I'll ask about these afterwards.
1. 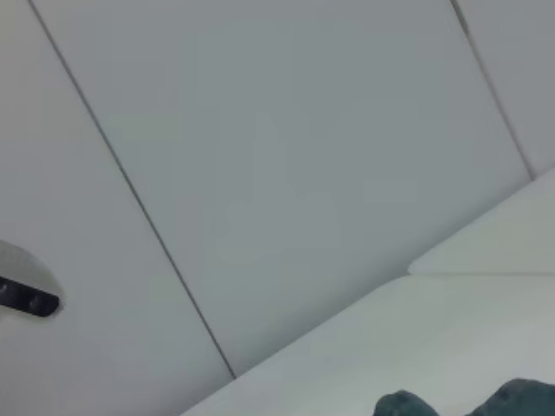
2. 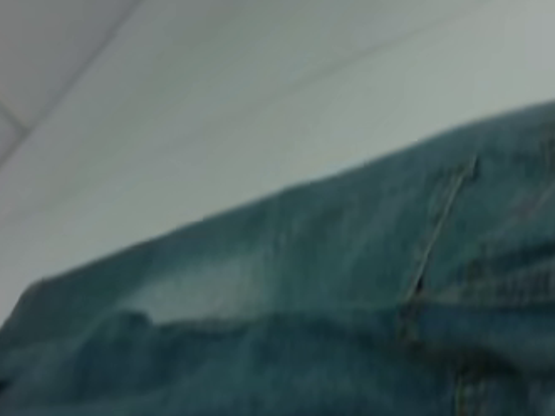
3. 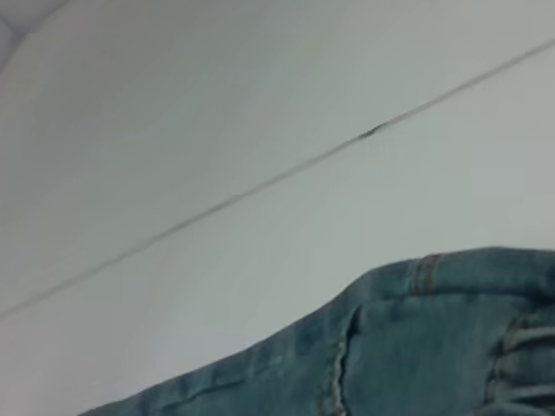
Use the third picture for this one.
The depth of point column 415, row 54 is fifty-four centimetres.
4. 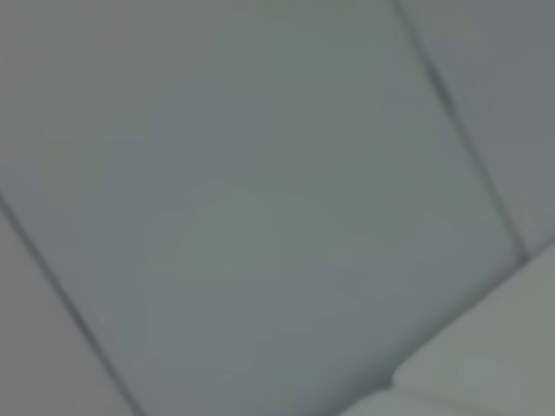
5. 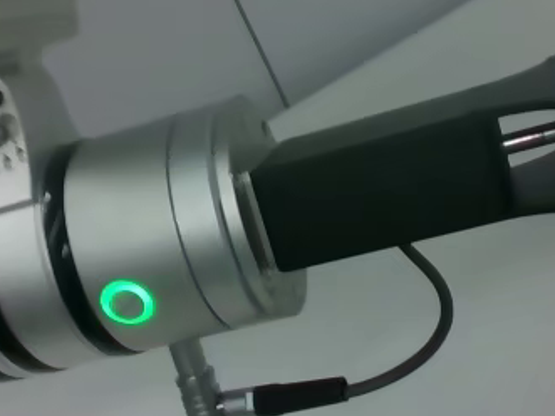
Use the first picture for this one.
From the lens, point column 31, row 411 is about ninety centimetres away.
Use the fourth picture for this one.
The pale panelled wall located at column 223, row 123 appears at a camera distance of eighty-five centimetres.
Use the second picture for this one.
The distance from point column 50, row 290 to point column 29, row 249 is fifteen centimetres.
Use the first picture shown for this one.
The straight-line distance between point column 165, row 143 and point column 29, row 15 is sixteen centimetres.
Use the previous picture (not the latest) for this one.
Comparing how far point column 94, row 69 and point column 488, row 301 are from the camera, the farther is point column 488, row 301.
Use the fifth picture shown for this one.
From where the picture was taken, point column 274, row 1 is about sixty-eight centimetres away.
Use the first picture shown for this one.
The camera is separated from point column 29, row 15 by ninety centimetres.
